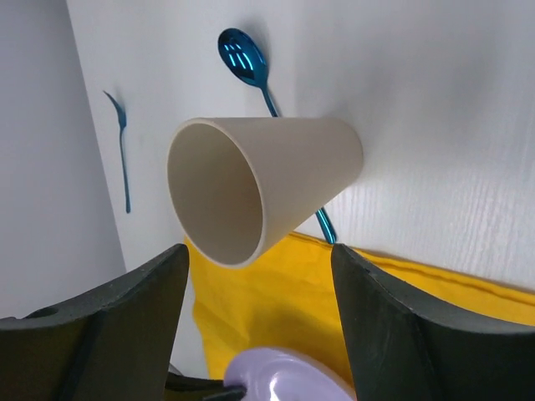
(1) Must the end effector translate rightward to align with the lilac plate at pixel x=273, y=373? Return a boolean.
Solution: true
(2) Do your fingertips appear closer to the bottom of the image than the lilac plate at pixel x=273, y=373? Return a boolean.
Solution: false
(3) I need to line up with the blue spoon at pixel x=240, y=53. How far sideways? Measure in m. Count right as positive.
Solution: -0.018
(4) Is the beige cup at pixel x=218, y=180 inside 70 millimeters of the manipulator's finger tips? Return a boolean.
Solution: false
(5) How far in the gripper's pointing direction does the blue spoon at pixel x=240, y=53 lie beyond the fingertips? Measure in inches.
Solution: 7.4
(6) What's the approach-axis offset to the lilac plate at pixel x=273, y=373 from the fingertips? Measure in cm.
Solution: 1.7
